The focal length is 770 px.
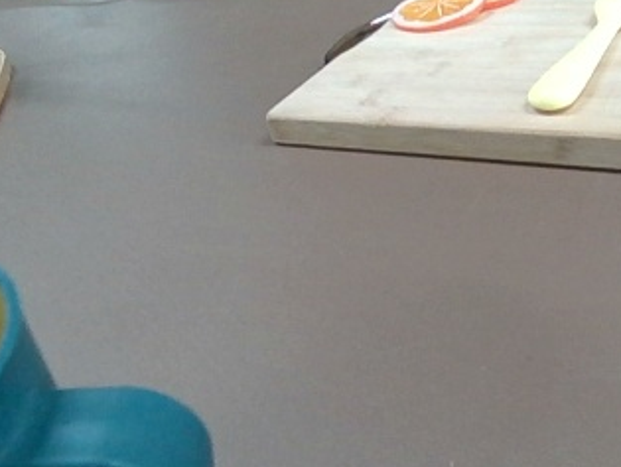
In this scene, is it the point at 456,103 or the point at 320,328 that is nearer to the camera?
the point at 320,328

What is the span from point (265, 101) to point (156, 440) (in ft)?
1.13

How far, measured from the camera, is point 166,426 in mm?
134

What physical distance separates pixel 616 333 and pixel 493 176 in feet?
0.38

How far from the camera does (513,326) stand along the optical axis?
0.24m

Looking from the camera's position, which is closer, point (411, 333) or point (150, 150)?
point (411, 333)

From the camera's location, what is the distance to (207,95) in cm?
48.1

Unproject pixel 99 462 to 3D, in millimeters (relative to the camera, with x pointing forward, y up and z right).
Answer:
(123, -35, -32)

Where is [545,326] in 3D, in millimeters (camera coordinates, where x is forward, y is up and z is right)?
(240, -30, 76)

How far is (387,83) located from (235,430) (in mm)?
219

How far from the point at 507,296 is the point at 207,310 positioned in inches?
4.38

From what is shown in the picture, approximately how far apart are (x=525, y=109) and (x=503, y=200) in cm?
5.3

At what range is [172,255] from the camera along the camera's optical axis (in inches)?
13.10

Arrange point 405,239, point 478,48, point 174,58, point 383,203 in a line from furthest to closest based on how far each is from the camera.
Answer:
point 174,58
point 478,48
point 383,203
point 405,239

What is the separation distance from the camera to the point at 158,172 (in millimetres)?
405

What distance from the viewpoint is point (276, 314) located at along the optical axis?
0.920 feet

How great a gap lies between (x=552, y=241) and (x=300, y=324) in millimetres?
98

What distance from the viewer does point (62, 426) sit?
0.424 ft

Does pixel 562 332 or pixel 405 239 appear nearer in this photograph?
pixel 562 332

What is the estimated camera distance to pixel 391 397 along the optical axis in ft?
0.76

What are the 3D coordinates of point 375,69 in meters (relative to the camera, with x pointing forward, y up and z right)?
(0.414, 0.088, 0.036)

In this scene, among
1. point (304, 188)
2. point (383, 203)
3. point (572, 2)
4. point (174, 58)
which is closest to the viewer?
point (383, 203)

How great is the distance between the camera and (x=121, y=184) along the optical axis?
1.321 feet
